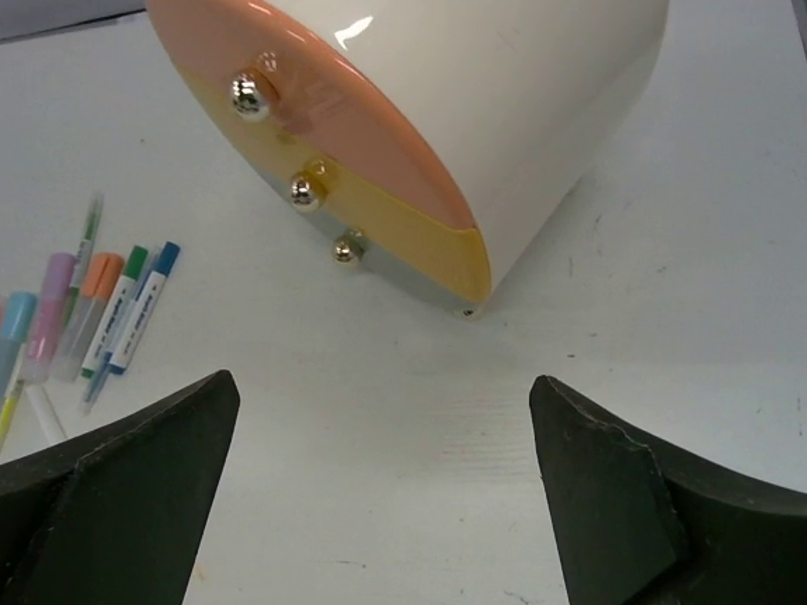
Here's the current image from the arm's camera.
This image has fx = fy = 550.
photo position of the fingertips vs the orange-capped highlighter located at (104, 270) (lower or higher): Lower.
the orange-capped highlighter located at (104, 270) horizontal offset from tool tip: 26.2 cm to the left.
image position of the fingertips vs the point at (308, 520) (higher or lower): Higher.
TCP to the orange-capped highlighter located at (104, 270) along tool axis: 26.1 cm.
